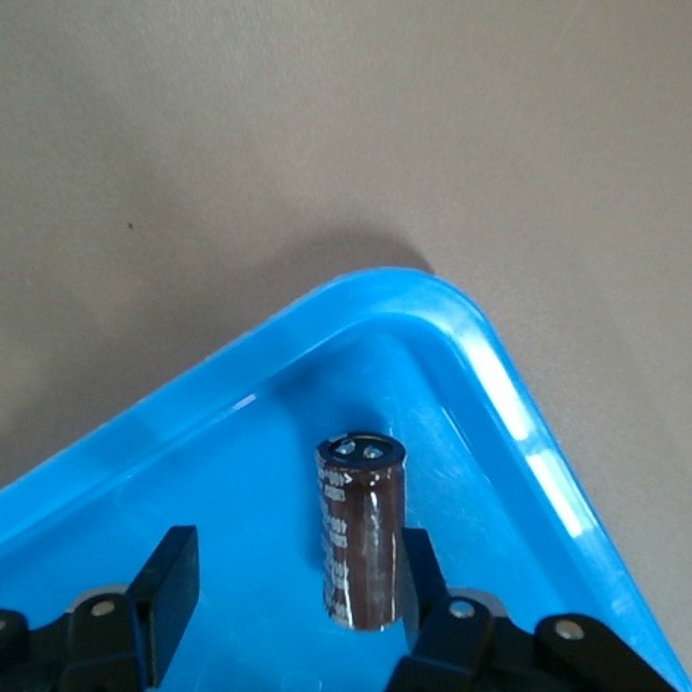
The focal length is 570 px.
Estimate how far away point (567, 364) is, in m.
0.202
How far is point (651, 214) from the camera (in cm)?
18.9
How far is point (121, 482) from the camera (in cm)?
20.4
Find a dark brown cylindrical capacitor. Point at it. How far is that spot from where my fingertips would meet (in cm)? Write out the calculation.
Where the fingertips would meet: at (297, 575), depth ~ 16.4 cm
Dark brown cylindrical capacitor: at (359, 463), depth ~ 18.2 cm
Ahead = object depth - fingertip depth = 18.2 - 16.4 = 1.8 cm
Right of the fingertips ~ 1.9 cm
Down from the fingertips ~ -2.9 cm
Distance = sqrt(ahead**2 + right**2 + down**2) = sqrt(1.8**2 + 1.9**2 + (-2.9)**2) = 3.9 cm
